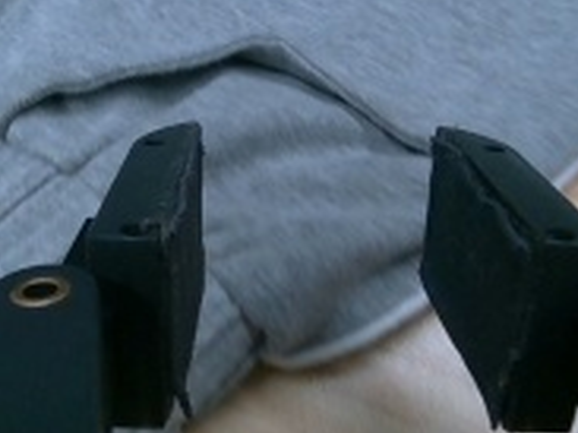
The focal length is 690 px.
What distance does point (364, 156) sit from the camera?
141 millimetres

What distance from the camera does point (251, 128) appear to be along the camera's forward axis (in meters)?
0.14

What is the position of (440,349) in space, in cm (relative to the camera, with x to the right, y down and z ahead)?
(2.9, 2.5, 13.7)

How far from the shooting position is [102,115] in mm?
149

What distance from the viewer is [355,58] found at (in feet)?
0.54

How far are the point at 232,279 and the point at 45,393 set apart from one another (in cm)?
6.2

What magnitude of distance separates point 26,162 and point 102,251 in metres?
0.08

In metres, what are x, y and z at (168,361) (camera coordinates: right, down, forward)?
(-0.013, 0.016, 0.076)

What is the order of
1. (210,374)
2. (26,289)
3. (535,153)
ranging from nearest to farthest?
1. (26,289)
2. (210,374)
3. (535,153)

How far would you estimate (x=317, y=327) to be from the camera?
5.12 inches

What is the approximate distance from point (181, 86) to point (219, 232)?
2.02 inches

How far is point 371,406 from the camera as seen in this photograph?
132 mm

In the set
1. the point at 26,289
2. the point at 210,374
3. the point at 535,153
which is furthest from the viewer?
the point at 535,153

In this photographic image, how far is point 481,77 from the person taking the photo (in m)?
0.17

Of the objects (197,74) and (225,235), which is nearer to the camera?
(225,235)

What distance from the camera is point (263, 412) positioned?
13.3cm

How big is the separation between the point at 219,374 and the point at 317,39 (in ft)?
0.29

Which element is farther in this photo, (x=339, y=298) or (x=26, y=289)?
(x=339, y=298)

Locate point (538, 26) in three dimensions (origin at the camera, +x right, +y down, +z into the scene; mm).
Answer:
(64, -49, 176)

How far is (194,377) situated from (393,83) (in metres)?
0.09

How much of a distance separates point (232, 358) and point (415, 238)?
0.04 m

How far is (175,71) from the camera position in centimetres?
15.5

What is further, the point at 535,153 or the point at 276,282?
the point at 535,153
